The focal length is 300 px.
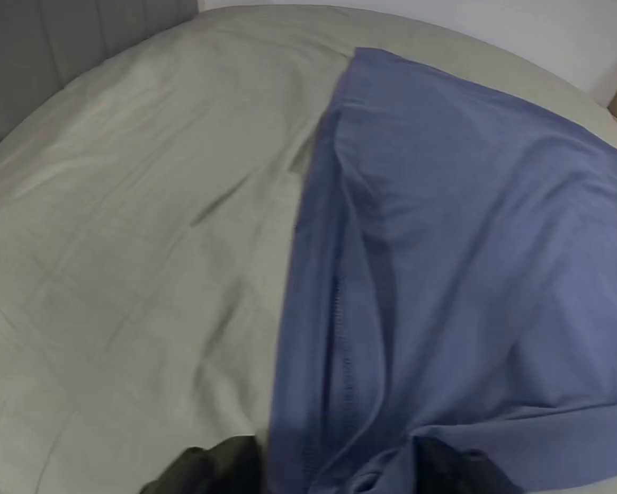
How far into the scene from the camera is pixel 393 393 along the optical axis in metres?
0.112

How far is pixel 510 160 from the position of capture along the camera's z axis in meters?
0.234

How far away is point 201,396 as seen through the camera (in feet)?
0.356

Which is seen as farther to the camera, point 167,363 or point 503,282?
point 503,282

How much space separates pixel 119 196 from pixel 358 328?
0.593 feet

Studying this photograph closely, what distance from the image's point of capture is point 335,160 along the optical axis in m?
0.204

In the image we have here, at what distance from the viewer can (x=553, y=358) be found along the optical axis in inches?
4.64

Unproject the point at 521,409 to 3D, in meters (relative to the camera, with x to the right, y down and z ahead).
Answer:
(0.116, 0.083, 0.117)

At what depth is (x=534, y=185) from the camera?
0.216m

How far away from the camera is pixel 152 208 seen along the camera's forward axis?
0.579 feet

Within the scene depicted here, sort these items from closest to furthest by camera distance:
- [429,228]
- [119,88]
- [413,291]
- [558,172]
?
1. [413,291]
2. [429,228]
3. [558,172]
4. [119,88]

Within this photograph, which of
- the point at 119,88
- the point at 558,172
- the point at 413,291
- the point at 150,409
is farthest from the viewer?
the point at 119,88

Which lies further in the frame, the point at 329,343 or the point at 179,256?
the point at 179,256

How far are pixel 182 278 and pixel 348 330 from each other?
0.086 meters

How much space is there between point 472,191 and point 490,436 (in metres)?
0.163

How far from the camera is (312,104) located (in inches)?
10.25

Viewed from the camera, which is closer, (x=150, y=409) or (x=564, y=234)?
(x=150, y=409)

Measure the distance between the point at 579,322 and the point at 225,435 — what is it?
205 millimetres

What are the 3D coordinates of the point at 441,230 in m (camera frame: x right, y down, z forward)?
(0.079, -0.012, 0.169)

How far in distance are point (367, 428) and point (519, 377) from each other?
9.0 centimetres

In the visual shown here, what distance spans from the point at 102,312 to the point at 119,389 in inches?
1.73

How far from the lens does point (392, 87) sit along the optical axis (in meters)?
0.300

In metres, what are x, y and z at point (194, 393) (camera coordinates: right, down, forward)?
(-0.049, 0.058, 0.109)
